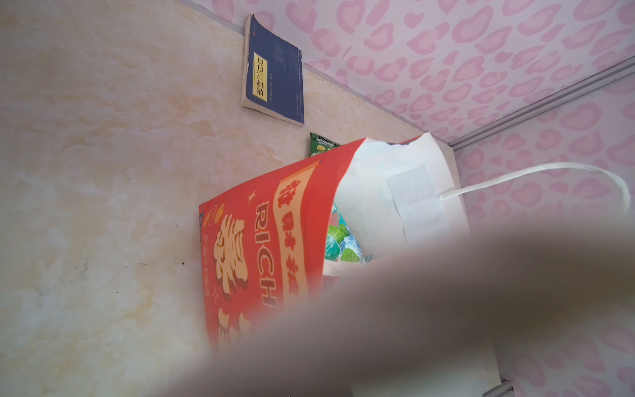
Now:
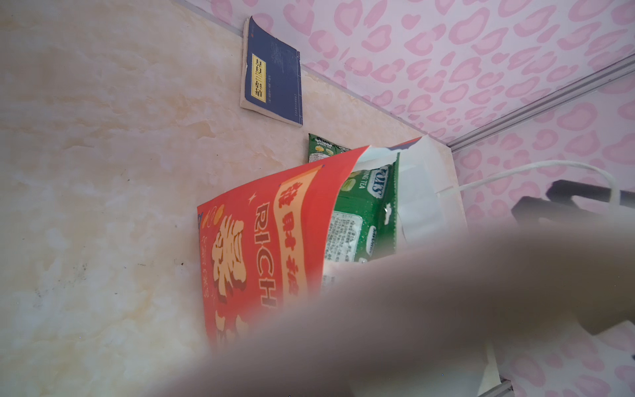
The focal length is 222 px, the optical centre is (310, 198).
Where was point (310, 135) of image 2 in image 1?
[311, 134]
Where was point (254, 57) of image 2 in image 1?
[256, 55]
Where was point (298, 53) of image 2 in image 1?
[299, 51]
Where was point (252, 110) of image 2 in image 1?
[254, 109]
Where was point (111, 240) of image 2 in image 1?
[112, 239]
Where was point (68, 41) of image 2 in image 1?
[69, 39]
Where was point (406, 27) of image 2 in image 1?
[409, 26]
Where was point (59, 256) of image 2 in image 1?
[60, 255]
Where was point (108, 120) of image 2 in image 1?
[109, 119]
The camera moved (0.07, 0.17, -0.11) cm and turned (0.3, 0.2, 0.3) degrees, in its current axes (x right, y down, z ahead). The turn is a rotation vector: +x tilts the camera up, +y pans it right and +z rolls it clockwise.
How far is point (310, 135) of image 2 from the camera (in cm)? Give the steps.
In image 1: (311, 134)
Lens distortion: small
Without the rotation = (311, 134) rotated by (-0.3, -0.2, -0.3) degrees = (310, 135)
Shift in x = 310 - 310 = 0 px, too small to triangulate
Depth ≈ 46.1 cm
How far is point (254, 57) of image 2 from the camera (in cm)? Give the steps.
In image 1: (256, 55)
Lens distortion: small, but non-square pixels can throw off triangulation
Depth ≈ 42.7 cm
